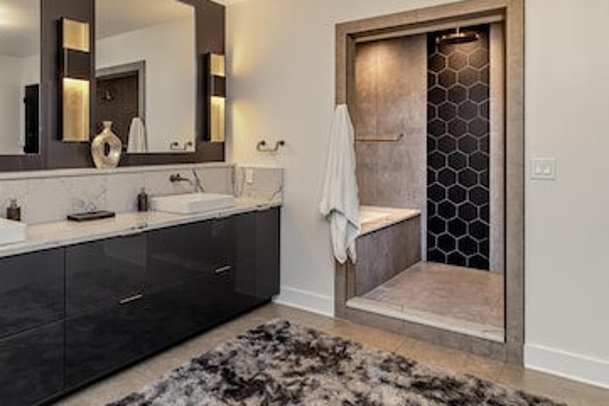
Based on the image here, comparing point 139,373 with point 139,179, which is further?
point 139,179

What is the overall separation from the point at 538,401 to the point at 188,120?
8.97 feet

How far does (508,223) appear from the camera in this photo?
3.04m

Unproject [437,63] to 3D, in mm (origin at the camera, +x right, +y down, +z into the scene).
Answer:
(1265, -1389, 4881)

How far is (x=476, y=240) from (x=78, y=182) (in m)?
3.64

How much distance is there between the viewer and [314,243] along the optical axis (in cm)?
374

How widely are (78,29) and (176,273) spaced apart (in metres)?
1.58

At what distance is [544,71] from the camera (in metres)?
2.83

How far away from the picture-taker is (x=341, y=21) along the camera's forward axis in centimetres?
341

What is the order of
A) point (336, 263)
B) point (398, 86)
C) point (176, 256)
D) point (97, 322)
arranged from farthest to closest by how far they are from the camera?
point (398, 86)
point (336, 263)
point (176, 256)
point (97, 322)

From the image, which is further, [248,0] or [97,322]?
[248,0]

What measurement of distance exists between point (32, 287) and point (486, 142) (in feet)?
13.2

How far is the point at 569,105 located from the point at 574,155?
271mm

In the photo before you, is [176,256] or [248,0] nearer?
[176,256]

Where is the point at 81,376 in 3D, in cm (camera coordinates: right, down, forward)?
(-110, 84, 231)

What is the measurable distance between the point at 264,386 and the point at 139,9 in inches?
98.2

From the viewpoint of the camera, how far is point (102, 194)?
9.48 ft

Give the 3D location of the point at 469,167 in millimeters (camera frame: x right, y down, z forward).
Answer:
(1501, -358, 4816)

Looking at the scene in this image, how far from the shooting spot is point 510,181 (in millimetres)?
2993

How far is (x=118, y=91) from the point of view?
2974 millimetres

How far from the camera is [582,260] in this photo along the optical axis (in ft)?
9.41

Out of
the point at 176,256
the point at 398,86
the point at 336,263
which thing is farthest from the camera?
the point at 398,86

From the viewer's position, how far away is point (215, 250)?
10.4 ft
